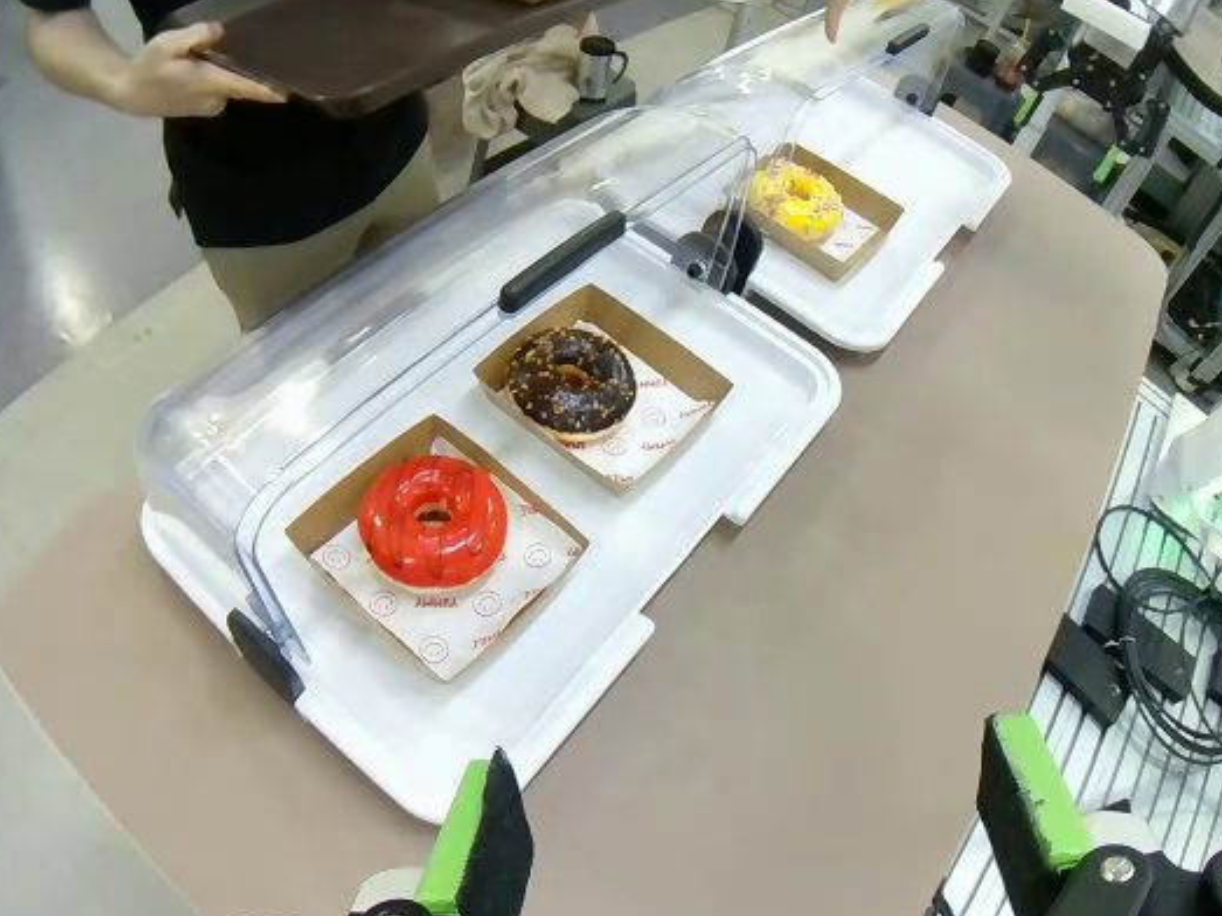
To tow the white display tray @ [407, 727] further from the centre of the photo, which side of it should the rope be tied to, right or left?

left

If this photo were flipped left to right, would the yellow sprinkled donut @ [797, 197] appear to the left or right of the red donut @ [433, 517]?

left

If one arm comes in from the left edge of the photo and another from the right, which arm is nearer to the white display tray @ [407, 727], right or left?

left

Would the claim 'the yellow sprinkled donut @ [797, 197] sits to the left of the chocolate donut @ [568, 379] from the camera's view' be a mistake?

yes

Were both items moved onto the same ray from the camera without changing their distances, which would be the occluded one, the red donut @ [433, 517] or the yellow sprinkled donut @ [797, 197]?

the yellow sprinkled donut

